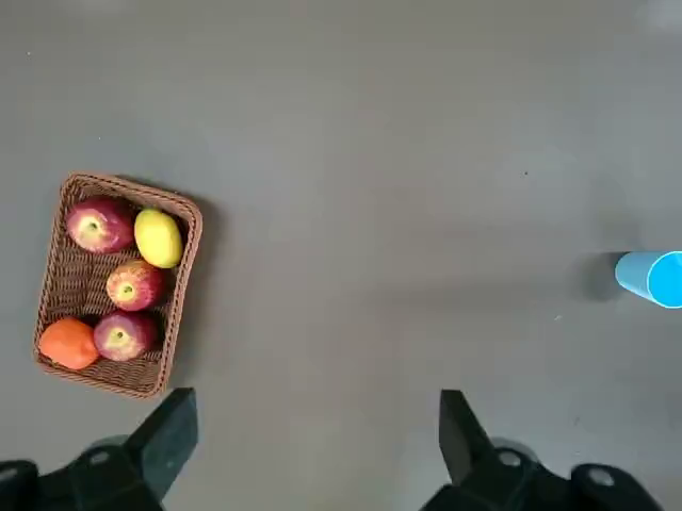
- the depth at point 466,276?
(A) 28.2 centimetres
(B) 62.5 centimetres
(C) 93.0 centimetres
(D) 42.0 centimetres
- B
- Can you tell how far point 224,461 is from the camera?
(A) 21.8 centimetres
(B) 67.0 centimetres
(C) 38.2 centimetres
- B
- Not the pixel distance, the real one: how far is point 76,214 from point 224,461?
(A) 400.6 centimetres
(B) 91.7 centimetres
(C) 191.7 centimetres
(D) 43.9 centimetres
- D
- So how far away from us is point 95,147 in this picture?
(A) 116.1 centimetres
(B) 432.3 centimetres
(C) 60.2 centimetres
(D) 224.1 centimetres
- C
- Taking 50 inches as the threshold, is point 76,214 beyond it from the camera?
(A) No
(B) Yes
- A
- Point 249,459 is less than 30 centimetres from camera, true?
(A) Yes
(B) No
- B
